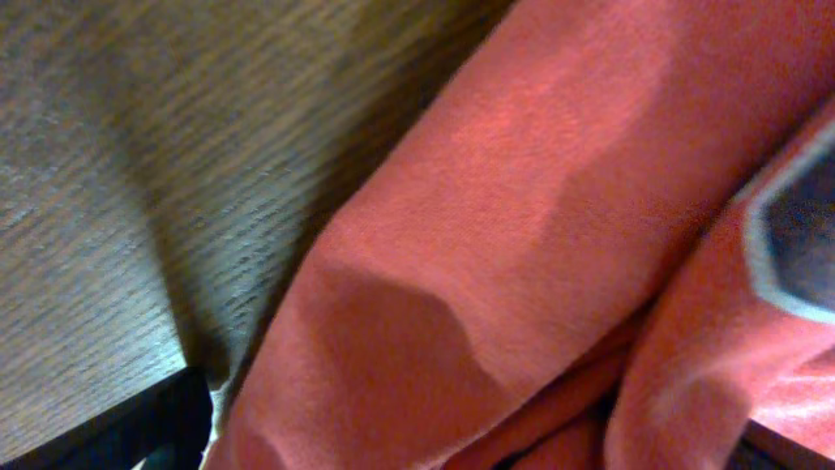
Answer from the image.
* **the red fabric near x=519, y=227 lateral side relative to the gripper:** right
* **camera-to-red fabric near x=519, y=227 distance:** 7 centimeters
